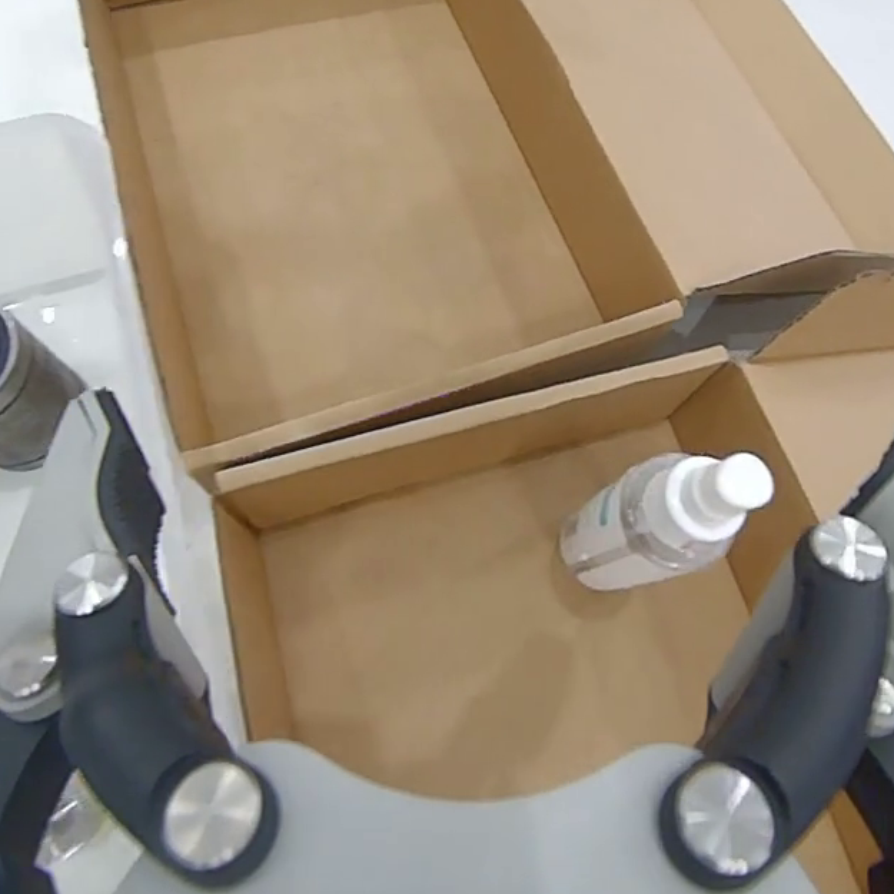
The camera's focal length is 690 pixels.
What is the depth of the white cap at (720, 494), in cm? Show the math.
True size: about 2.7 cm
Endpoints: (680, 500), (772, 488)
Size in pixels = sqrt((772 - 680)^2 + (500 - 488)^2) = 93 px
Distance from the camera = focal length * true size / size in pixels = 690 * 2.7 / 93 = 20.0 cm
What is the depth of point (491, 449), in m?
0.30
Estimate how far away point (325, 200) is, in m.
0.37
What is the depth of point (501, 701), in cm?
28.3
